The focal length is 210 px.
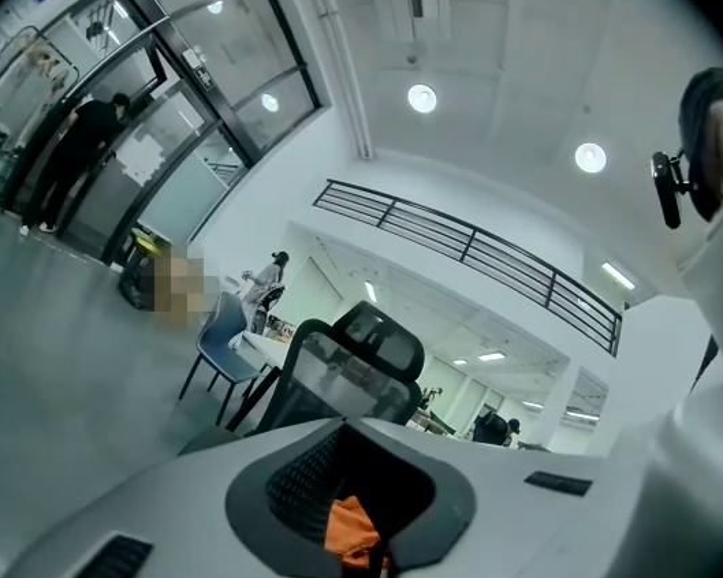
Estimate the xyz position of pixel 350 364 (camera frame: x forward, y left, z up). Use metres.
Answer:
(0.658, 0.035, -0.251)

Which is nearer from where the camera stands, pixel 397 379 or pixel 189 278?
pixel 397 379

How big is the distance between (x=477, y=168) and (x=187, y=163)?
15.854 feet

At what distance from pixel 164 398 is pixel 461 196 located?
16.162 ft

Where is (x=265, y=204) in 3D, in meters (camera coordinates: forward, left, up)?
(3.300, 1.641, 1.513)

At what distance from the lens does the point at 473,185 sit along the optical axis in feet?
12.381

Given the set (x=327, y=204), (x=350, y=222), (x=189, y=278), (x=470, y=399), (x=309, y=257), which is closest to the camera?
(x=189, y=278)

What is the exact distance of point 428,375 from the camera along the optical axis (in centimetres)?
641.4

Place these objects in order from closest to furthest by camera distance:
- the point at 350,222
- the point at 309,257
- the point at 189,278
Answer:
the point at 189,278 < the point at 350,222 < the point at 309,257

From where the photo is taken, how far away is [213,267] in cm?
290.3

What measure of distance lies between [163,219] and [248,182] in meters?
1.379

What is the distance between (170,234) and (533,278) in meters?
5.564

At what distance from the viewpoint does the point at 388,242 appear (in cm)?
330.6

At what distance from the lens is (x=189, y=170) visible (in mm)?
2162

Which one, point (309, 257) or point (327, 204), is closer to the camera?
point (327, 204)

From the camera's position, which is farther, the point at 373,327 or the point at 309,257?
the point at 309,257

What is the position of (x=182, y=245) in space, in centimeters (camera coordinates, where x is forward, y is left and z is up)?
(254.2, 273.6, 74.6)

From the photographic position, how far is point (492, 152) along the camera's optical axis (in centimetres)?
314.3

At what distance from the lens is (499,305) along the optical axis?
261.9cm

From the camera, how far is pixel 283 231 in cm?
393.0

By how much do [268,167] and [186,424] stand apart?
3.601m

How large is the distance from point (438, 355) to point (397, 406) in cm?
662.4

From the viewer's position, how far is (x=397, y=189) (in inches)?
156.59
